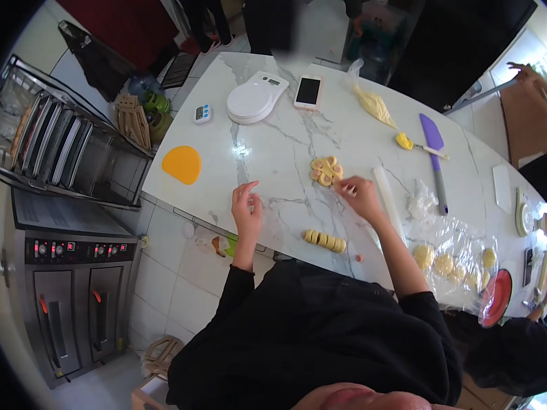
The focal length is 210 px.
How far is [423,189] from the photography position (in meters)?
0.45

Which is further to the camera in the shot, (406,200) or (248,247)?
(406,200)

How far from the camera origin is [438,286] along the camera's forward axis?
0.39 m

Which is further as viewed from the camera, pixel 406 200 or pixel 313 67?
pixel 313 67

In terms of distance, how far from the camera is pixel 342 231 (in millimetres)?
496

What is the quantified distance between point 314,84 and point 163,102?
153.9cm

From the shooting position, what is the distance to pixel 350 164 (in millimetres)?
520

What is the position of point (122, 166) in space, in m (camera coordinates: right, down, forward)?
(-1.623, -0.416, 1.805)

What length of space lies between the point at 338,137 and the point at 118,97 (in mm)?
1829

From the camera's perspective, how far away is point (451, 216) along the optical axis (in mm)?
451

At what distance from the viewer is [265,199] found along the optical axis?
1.775 ft

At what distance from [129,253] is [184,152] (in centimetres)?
116.0

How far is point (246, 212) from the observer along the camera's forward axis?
436mm

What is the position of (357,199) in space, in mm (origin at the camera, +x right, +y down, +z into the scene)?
(173, -12, 414)

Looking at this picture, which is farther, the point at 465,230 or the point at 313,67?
the point at 313,67

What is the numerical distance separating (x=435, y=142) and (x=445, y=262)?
1.176 ft

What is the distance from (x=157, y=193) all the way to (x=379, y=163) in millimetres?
653

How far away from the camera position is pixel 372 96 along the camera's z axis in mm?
503

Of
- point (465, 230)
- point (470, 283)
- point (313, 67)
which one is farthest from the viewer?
point (313, 67)

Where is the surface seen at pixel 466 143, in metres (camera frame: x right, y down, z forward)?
(0.654, -0.220, 0.475)

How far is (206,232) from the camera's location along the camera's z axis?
1.09 meters

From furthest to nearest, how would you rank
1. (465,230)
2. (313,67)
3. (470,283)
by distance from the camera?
(313,67) > (465,230) > (470,283)

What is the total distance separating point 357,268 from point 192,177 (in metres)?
0.51
